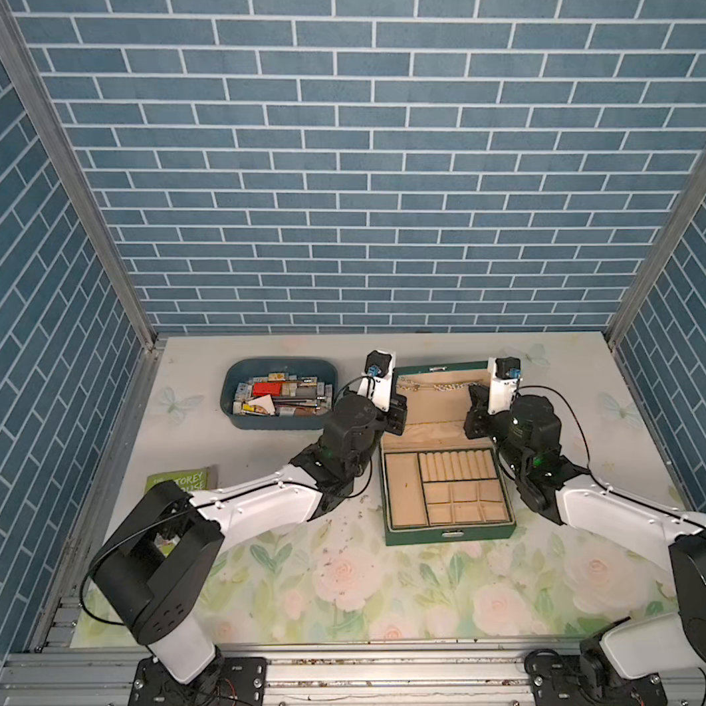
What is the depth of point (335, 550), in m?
0.89
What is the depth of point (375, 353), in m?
0.71
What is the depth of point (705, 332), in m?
0.95
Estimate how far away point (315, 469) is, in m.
0.66
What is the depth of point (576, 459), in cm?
102.7
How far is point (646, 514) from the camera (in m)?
0.54
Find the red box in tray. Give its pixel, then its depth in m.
(259, 388), 1.110 m
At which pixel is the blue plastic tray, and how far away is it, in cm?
(274, 393), 109.2 cm
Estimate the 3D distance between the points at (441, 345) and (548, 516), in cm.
63.2
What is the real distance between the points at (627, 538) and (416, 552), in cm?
41.1
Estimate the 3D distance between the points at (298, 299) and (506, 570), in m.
0.74
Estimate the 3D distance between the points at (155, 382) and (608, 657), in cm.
101.3
